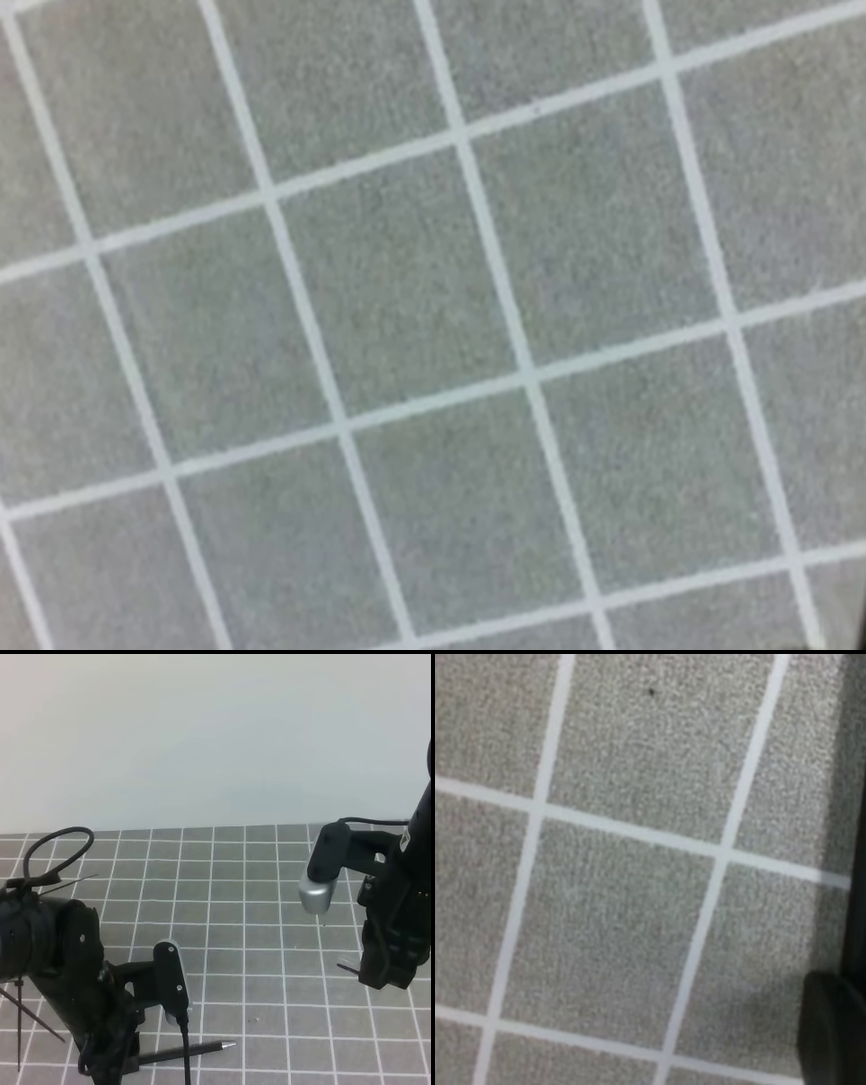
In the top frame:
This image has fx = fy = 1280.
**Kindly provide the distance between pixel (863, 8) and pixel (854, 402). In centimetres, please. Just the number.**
7.1

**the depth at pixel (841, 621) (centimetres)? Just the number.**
25.2

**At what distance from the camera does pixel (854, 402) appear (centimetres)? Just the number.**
24.5

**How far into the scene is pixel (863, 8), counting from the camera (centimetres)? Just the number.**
23.5

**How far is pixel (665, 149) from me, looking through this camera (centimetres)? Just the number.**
24.3

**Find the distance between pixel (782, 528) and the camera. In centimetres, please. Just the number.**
25.0

